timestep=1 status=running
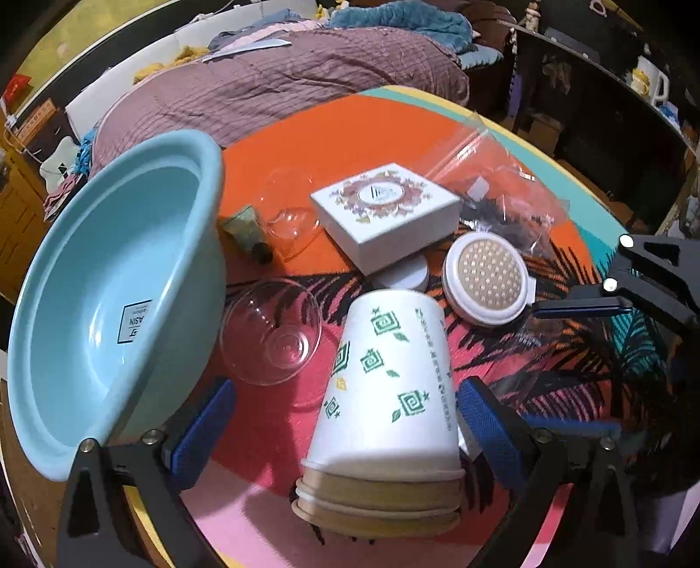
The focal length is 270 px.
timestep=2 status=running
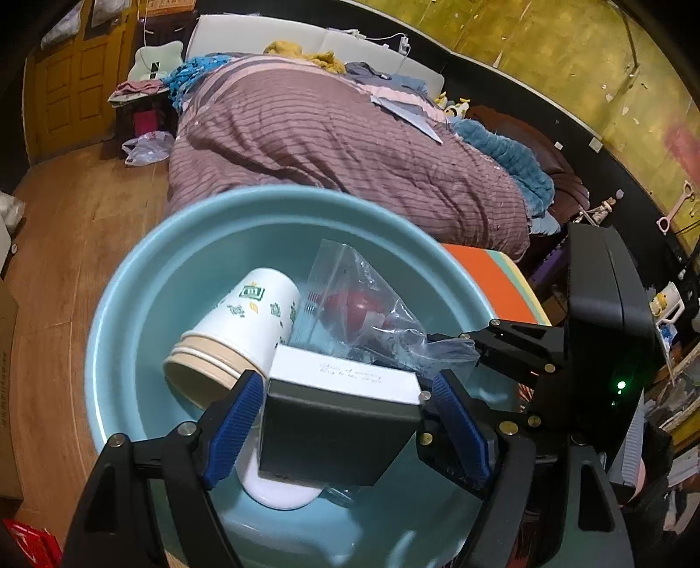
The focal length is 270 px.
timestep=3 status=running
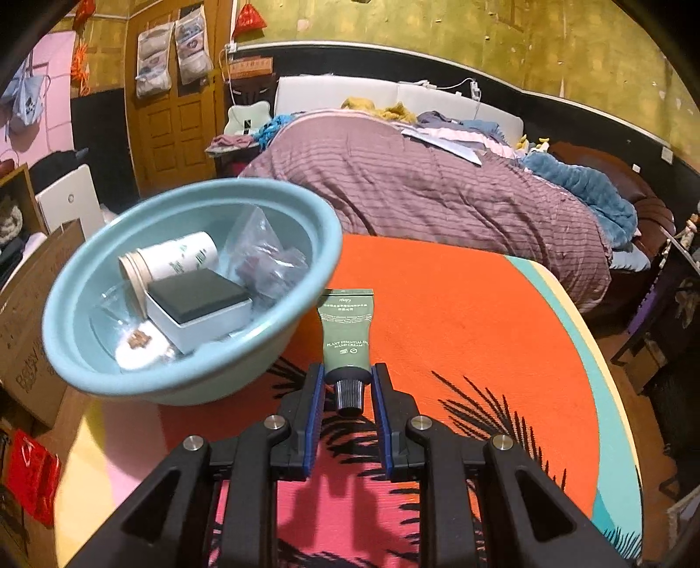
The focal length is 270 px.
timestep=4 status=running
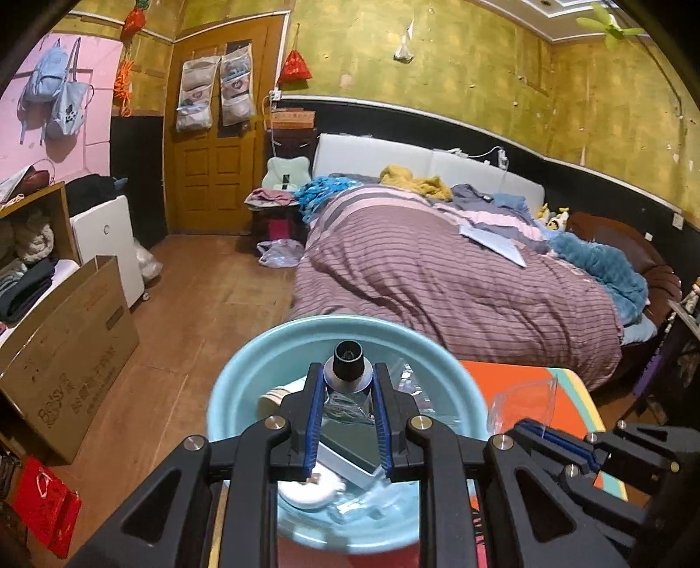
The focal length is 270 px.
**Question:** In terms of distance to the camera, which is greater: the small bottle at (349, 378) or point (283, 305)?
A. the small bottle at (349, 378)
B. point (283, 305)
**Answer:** B

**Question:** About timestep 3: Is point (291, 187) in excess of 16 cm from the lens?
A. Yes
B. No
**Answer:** A

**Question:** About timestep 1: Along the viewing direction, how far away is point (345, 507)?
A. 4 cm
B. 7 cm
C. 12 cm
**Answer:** B

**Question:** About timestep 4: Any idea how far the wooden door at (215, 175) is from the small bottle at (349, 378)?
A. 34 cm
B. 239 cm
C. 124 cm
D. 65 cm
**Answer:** B

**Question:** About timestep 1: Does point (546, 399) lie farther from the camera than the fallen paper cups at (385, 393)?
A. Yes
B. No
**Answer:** A

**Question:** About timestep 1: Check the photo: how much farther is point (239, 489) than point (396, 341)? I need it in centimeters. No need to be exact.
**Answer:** 2 cm

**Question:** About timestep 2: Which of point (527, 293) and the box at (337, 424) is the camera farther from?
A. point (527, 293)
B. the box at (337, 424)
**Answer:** A

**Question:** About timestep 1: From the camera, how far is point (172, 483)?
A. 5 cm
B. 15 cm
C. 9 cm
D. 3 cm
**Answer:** A

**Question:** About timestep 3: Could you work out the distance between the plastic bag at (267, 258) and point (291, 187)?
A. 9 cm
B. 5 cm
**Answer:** A

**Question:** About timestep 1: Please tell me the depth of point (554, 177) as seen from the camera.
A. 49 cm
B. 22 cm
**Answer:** B

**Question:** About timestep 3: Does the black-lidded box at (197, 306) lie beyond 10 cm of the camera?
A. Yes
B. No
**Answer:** A

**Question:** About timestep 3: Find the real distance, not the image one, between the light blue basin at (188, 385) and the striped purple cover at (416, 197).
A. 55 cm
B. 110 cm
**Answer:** A

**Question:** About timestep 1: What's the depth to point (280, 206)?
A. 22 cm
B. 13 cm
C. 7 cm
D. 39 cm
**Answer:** A

